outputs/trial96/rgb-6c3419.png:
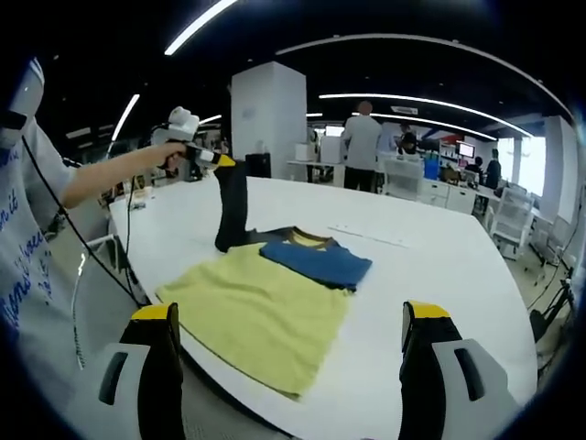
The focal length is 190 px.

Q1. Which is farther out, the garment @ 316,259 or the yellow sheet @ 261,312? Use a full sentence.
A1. Between the garment @ 316,259 and the yellow sheet @ 261,312, the one lying at greater depth is the garment.

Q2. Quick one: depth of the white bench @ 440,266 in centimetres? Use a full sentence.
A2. The range from the camera to the white bench @ 440,266 is 41.4 centimetres.

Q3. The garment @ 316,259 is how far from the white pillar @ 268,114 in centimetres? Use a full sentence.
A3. Measured in 3D, the distance from the white pillar @ 268,114 to the garment @ 316,259 is 298.5 centimetres.

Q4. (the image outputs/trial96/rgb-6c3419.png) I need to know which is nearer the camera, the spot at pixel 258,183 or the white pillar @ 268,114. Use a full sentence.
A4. In the depth comparison of the spot at pixel 258,183 and the white pillar @ 268,114, the closer one is the spot at pixel 258,183.

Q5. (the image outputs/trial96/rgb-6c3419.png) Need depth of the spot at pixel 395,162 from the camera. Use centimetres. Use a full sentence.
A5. From the lens, the spot at pixel 395,162 is about 175.3 centimetres away.

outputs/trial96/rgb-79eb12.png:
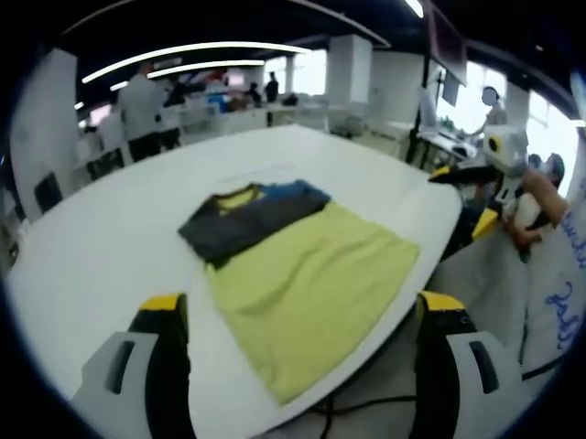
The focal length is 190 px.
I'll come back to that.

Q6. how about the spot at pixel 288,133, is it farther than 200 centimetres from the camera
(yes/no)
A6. no

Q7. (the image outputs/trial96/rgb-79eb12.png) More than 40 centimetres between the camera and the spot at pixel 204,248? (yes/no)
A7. no

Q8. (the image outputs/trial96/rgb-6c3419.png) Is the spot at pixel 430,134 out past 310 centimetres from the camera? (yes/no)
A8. yes

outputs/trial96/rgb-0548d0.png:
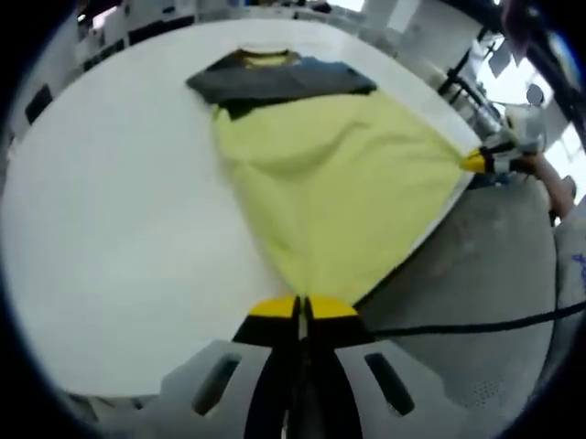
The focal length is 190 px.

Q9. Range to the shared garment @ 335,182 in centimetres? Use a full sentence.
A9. The range from the camera to the shared garment @ 335,182 is 18.5 centimetres.

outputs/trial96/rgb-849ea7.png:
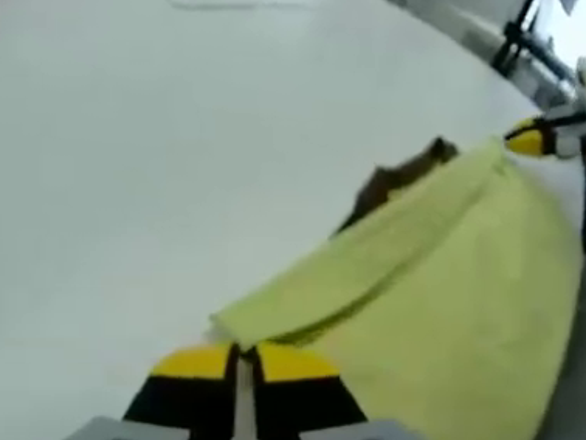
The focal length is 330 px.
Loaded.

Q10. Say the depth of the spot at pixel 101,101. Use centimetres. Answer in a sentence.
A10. The distance between the camera and the spot at pixel 101,101 comes out to 21.2 centimetres.

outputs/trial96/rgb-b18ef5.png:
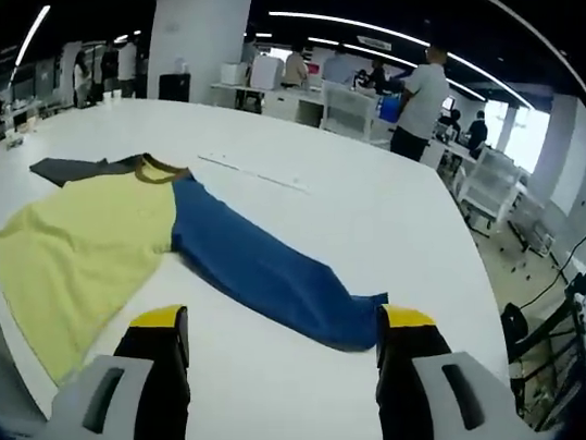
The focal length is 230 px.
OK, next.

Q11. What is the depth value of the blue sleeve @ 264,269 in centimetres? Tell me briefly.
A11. The blue sleeve @ 264,269 is at a depth of 28.6 centimetres.

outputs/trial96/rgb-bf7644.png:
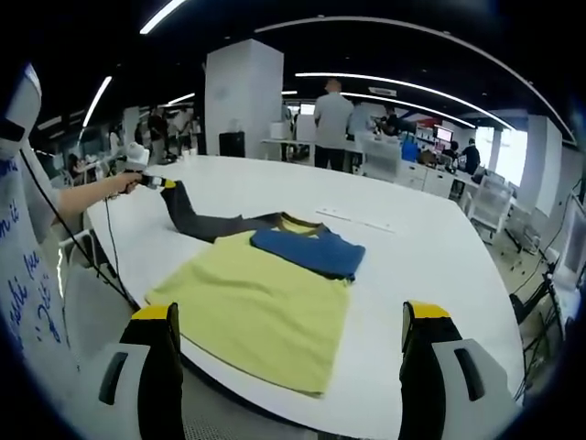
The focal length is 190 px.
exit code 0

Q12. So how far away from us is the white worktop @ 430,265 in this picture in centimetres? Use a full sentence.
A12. From the lens, the white worktop @ 430,265 is about 41.3 centimetres away.

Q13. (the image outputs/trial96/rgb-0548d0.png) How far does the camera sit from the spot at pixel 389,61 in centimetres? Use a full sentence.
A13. The depth at the spot at pixel 389,61 is 56.5 centimetres.

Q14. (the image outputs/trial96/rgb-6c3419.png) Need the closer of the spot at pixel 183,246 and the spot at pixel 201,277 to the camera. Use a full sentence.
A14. In the depth comparison of the spot at pixel 183,246 and the spot at pixel 201,277, the closer one is the spot at pixel 201,277.

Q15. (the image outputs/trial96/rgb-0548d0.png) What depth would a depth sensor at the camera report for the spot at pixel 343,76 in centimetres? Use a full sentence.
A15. The depth at the spot at pixel 343,76 is 30.4 centimetres.

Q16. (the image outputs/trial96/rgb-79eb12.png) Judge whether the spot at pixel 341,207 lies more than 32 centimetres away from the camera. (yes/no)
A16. yes

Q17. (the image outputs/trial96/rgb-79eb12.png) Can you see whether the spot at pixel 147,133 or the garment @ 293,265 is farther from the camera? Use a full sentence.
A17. For the spot at pixel 147,133 versus the garment @ 293,265, the deeper object is the spot at pixel 147,133.

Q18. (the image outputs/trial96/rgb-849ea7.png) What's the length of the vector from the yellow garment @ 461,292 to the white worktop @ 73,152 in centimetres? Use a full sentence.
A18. The 3D distance between the yellow garment @ 461,292 and the white worktop @ 73,152 comes to 26.1 centimetres.

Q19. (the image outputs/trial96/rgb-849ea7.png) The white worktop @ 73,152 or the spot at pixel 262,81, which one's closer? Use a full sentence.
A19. Between the spot at pixel 262,81 and the white worktop @ 73,152, the one more in the foreground is the white worktop @ 73,152.

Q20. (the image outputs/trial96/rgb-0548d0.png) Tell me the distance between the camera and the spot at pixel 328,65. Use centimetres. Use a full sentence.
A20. The depth at the spot at pixel 328,65 is 32.0 centimetres.

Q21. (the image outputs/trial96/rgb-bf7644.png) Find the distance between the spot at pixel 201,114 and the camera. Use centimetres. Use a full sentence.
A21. Seen from the camera, the spot at pixel 201,114 lies at a depth of 311.0 centimetres.

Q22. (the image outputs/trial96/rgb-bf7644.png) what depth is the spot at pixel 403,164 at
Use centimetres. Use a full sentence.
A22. By my estimate, the spot at pixel 403,164 is 197.2 centimetres from the camera.

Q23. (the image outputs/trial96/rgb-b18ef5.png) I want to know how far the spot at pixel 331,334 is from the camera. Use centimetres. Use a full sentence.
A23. The z-distance from the camera to the spot at pixel 331,334 is 22.5 centimetres.

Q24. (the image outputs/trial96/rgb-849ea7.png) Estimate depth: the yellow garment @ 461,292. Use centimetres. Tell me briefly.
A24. The yellow garment @ 461,292 sits 18.3 centimetres from the camera.

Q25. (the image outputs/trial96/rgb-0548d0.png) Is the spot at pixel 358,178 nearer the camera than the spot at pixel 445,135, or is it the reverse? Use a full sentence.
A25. Of the spot at pixel 358,178 and the spot at pixel 445,135, the lower depth value goes to the spot at pixel 358,178.

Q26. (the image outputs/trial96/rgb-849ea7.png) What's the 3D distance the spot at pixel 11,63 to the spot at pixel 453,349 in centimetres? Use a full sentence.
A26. As the crow flies, the spot at pixel 11,63 to the spot at pixel 453,349 is 44.0 centimetres.

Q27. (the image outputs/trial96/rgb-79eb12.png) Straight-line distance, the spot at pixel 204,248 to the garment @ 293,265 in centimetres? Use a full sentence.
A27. A string stretched from the spot at pixel 204,248 to the garment @ 293,265 would measure 16.2 centimetres.

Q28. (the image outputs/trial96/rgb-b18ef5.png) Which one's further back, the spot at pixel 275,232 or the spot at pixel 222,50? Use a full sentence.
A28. Of the spot at pixel 275,232 and the spot at pixel 222,50, the one with the larger depth is the spot at pixel 222,50.

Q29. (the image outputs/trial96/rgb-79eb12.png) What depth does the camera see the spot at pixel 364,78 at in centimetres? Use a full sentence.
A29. Along the camera's viewing axis, the spot at pixel 364,78 is 360.0 centimetres out.

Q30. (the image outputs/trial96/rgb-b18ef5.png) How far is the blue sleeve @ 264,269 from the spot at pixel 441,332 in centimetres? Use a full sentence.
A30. The blue sleeve @ 264,269 and the spot at pixel 441,332 are 26.0 centimetres apart.

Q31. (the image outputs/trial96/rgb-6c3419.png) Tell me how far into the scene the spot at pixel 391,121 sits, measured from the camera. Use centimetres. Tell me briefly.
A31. The depth of the spot at pixel 391,121 is 500.1 centimetres.

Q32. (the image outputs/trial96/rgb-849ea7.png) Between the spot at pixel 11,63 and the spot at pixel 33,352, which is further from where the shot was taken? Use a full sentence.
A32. Between the spot at pixel 33,352 and the spot at pixel 11,63, the object deeper in the scene is the spot at pixel 11,63.

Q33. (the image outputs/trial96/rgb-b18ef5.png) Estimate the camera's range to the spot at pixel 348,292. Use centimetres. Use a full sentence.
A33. The estimated depth of the spot at pixel 348,292 from the camera is 27.0 centimetres.

